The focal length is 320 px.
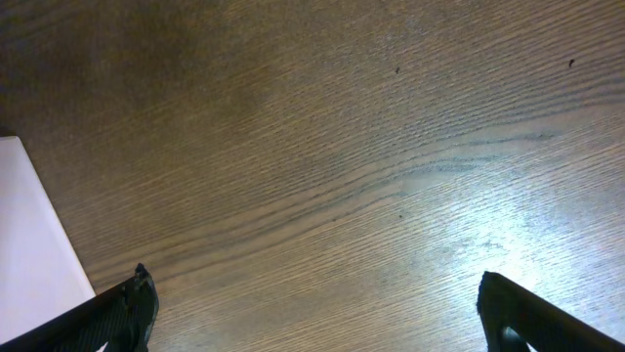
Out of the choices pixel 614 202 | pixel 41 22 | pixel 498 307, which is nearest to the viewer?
pixel 498 307

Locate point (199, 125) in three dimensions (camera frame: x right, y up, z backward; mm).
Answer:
(-66, 29, -189)

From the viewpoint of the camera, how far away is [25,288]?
0.194 metres

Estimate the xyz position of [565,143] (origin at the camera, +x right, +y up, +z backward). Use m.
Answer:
(0.159, 0.020, -0.194)

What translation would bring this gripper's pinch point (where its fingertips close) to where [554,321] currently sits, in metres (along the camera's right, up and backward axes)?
(0.052, 0.004, 0.028)

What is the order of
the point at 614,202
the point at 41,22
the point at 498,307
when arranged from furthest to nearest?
the point at 614,202 > the point at 41,22 > the point at 498,307

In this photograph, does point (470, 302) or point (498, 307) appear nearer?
point (498, 307)

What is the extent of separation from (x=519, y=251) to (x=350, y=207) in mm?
120

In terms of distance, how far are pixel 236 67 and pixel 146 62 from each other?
0.051 metres

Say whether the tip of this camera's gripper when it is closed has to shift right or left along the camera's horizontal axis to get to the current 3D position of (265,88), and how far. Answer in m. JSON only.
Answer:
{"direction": "left", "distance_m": 0.026}

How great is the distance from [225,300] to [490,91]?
0.711 feet

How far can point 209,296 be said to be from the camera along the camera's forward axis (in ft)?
0.711

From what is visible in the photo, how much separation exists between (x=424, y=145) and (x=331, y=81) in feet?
0.224

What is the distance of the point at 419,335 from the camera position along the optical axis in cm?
22.7

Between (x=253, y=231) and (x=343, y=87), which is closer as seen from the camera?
(x=343, y=87)

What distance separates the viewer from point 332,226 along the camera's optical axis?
0.675 feet

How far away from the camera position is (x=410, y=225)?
206mm

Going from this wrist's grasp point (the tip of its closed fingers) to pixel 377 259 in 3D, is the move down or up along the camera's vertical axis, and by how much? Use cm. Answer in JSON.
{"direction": "down", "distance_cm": 2.2}

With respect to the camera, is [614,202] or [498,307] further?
[614,202]

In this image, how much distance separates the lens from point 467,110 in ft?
0.619

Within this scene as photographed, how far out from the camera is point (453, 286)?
0.715ft

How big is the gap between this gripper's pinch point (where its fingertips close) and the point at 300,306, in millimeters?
137

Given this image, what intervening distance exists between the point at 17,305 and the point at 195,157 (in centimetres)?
13.9

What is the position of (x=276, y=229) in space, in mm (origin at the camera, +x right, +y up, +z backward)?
(-21, -35, -205)

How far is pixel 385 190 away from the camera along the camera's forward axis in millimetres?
200

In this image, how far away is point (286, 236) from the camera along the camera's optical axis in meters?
0.207

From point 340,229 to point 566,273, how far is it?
0.530 ft
